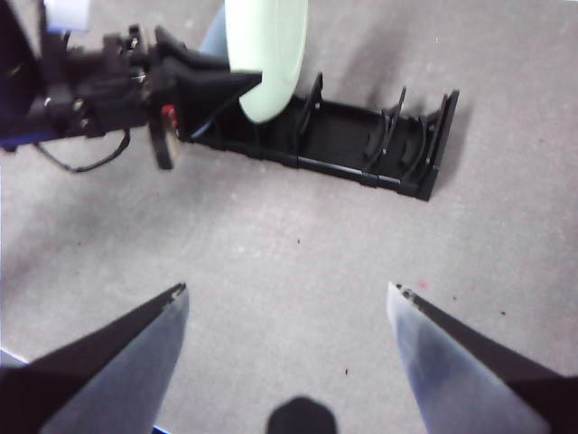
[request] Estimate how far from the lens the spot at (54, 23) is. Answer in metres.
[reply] Roughly 0.315 m.
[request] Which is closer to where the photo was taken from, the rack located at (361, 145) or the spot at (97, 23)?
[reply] The rack located at (361, 145) is in front.
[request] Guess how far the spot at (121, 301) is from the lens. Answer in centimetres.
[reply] I'd estimate 51.3 cm.
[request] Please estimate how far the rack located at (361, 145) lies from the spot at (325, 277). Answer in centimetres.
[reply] Somewhere around 19.3 cm.
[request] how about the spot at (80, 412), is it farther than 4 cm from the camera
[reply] Yes
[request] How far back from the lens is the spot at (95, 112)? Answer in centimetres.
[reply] Looks like 34.4 cm.
